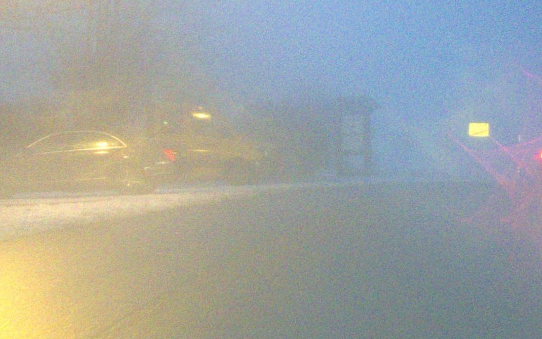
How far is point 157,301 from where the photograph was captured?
48.7 ft

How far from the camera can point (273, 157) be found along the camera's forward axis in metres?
48.6

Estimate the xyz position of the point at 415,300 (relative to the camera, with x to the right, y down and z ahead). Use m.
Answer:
(1.19, 1.07, 15.00)

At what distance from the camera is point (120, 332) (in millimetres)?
12567

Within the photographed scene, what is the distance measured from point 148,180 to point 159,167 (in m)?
0.43

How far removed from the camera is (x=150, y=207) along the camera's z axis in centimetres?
3001

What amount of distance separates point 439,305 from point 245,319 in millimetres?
1858

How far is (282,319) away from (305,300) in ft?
3.69

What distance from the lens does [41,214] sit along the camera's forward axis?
2722 cm

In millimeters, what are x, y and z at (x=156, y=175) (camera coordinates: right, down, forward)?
(-2448, 118, 38790)

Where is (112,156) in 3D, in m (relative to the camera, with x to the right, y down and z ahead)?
(-3.37, -0.27, 38.80)

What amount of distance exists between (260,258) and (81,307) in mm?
5771

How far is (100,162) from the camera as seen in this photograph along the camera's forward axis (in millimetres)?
38901

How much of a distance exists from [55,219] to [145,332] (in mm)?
12461

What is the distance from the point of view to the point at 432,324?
43.7ft

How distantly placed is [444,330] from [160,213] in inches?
657

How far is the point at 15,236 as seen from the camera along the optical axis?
22.5 metres

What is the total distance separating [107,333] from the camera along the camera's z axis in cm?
1250
